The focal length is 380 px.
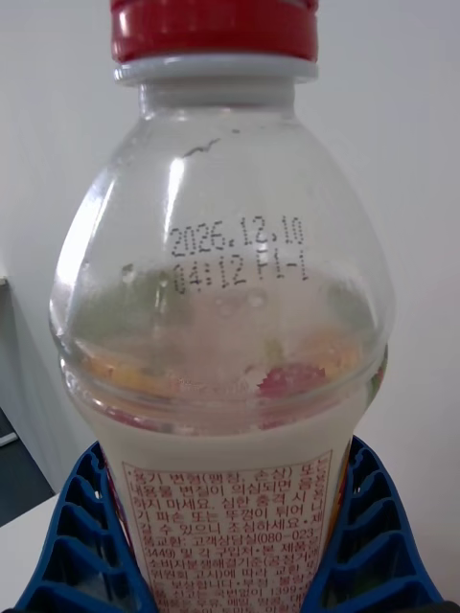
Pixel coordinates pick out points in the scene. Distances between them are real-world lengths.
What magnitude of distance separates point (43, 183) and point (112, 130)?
0.301 metres

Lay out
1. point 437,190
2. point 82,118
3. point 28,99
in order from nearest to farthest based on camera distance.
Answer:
point 437,190, point 82,118, point 28,99

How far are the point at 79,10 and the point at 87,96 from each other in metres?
0.090

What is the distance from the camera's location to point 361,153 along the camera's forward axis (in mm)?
247

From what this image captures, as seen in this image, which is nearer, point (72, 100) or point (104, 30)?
point (104, 30)

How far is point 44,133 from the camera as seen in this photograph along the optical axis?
62.6 centimetres

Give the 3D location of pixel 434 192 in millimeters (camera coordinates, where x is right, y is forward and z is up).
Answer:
(124, 222, 70)

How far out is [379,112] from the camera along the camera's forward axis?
0.762 ft

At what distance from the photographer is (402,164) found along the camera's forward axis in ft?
0.757

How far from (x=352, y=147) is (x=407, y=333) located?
13.2 centimetres

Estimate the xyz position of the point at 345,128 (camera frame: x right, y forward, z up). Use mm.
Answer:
(80, 251, 121)

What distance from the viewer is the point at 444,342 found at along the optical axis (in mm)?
241

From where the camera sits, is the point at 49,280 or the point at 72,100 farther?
the point at 49,280

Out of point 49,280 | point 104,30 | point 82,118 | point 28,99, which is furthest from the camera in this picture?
point 49,280

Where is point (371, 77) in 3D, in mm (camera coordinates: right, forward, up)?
(90, 230, 144)

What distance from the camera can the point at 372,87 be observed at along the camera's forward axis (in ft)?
0.759

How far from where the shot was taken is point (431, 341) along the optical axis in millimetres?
246

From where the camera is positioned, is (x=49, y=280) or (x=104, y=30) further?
(x=49, y=280)

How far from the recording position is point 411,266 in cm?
24.3

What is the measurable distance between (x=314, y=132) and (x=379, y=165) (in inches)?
2.18

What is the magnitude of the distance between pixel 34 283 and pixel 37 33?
1.804 feet

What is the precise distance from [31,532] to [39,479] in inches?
61.45

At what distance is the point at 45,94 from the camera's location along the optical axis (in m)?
0.583
